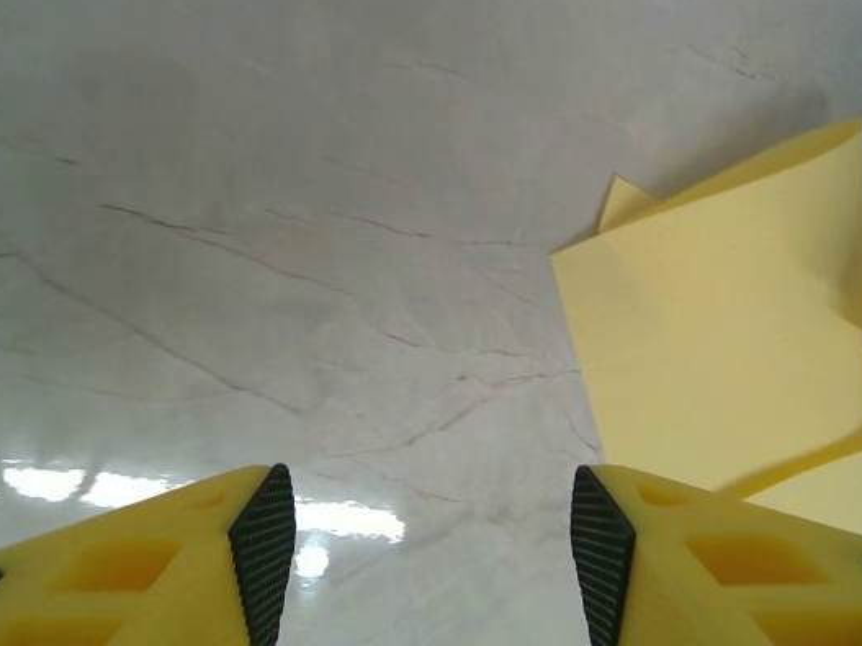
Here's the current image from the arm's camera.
Along where the gripper points, the separation between its tips and the yellow paper near column 717, row 303 is 90 millimetres.
